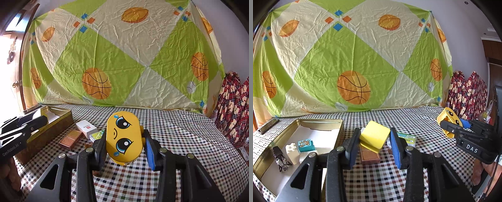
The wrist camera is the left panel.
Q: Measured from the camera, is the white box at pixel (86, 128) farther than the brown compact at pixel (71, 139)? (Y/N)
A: Y
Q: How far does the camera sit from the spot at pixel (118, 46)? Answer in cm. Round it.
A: approximately 37 cm
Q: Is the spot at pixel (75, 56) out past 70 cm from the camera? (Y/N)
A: N
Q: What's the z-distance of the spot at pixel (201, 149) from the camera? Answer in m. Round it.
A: approximately 0.19 m
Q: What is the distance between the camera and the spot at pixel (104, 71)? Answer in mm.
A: approximately 413 mm
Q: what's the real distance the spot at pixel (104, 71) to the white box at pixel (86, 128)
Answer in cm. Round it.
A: approximately 27 cm
